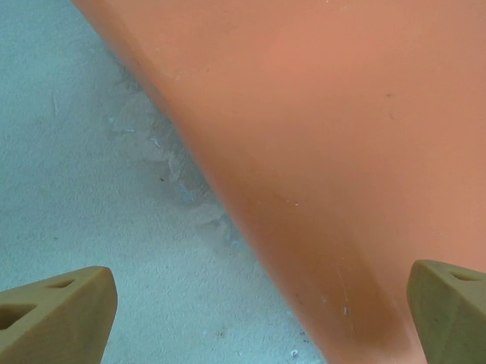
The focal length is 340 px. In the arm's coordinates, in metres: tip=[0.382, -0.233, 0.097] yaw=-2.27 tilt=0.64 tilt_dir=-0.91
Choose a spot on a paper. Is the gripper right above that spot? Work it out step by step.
Paper: pixel (353, 123)
Where the gripper would land: (234, 248)
Gap right in the image ≈ 0.036 m
Gap up in the image ≈ 0.049 m
Image right, in the arm's axes = (cos(yaw), sin(yaw)) = (cos(-2.27), sin(-2.27)) = (-0.644, -0.765)
Image up, in the arm's axes = (-sin(yaw), cos(yaw)) = (0.765, -0.644)
Move = gap right × image right + gap up × image up = 0.036 × (-0.644, -0.765) + 0.049 × (0.765, -0.644) = (0.014, -0.059) m
Goal = tip + move = (0.382, -0.233) + (0.014, -0.059) = (0.396, -0.292) m
Distance to move = √(0.014² + (-0.059)²) = 0.061 m
Lined up (within 0.02 m)? 0.061 ≥ 0.02, so no
